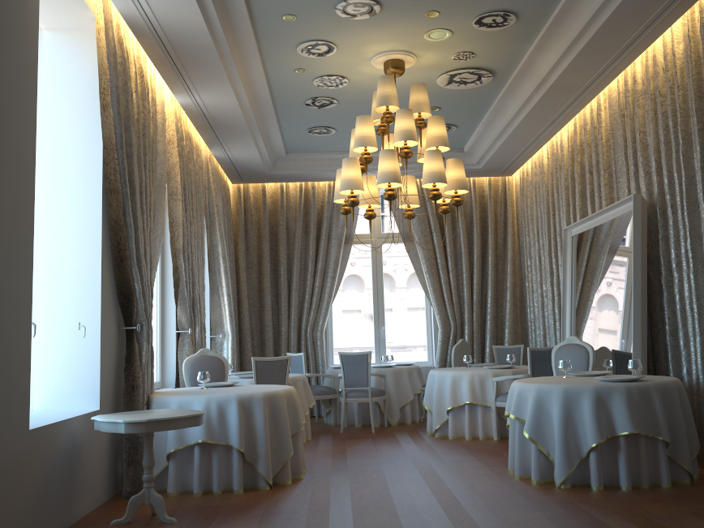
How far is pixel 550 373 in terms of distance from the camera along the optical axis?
8572 mm

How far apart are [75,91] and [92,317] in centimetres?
197

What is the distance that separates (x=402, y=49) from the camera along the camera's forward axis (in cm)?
763

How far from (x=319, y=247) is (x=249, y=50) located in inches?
216

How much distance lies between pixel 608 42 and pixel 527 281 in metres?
5.88

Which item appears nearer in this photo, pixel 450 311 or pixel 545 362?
pixel 545 362

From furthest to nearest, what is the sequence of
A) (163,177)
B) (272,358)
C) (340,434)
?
(340,434) → (272,358) → (163,177)

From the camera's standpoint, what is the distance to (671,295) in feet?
23.4

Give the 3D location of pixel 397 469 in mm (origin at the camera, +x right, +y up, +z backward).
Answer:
(447, -1999, -7057)

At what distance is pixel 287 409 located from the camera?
22.1 ft

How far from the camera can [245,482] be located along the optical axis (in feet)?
20.9

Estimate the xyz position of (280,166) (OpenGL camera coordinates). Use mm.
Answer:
(-1189, 1613, -11879)

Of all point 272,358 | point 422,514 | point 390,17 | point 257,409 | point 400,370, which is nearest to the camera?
point 422,514

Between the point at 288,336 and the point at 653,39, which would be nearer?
the point at 653,39

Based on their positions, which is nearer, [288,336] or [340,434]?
[340,434]

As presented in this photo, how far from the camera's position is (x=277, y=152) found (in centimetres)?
1144

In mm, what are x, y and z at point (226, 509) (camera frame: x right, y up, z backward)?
(-964, -1889, -5580)

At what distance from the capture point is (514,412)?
254 inches

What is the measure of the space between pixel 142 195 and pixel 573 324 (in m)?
5.49

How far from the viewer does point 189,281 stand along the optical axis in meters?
8.89

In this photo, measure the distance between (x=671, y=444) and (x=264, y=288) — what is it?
7.68 m

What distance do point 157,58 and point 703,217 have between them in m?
5.30

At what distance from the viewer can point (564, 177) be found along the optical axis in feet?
33.3
